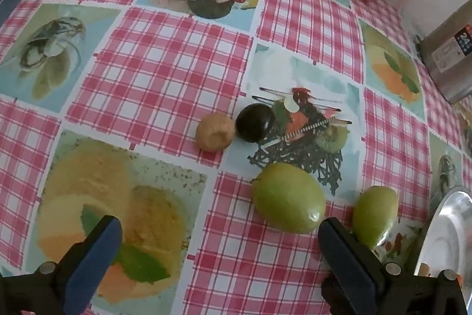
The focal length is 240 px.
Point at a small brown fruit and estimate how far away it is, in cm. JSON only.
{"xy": [214, 131], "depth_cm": 14.9}
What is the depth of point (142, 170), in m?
0.155
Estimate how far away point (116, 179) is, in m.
0.150
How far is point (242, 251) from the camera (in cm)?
15.1
